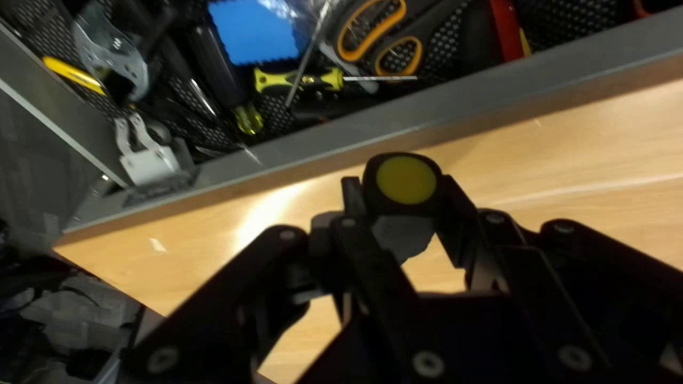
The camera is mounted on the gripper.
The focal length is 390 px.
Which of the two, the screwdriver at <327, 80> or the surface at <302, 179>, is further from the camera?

the screwdriver at <327, 80>

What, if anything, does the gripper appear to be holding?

Nothing that can be seen

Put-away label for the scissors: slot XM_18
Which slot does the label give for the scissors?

The label gives slot XM_18 for the scissors.

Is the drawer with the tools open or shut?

The drawer is open.

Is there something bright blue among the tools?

Yes, there is.

